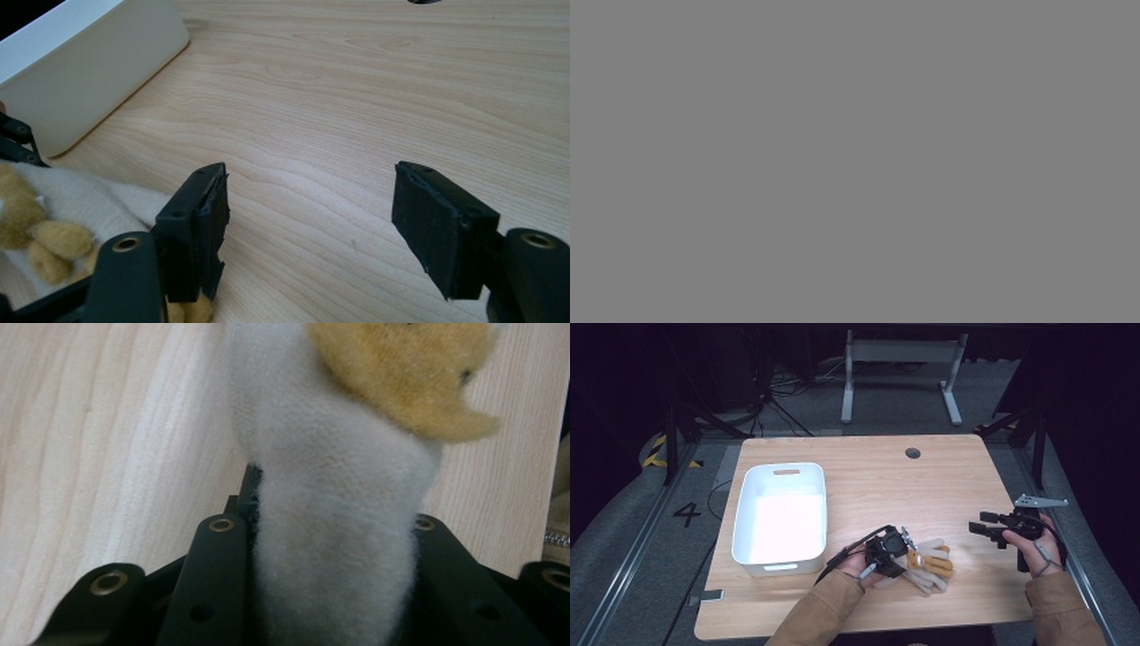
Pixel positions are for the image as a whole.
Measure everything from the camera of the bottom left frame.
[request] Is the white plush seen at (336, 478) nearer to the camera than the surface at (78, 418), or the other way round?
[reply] the white plush seen at (336, 478)
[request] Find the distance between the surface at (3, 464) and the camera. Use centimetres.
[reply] 13.5 cm
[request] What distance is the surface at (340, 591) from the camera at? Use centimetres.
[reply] 6.4 cm
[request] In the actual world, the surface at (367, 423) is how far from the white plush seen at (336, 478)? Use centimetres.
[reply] 1.4 cm
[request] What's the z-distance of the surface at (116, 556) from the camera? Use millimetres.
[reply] 132 mm
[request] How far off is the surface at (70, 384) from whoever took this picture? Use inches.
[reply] 5.6 in
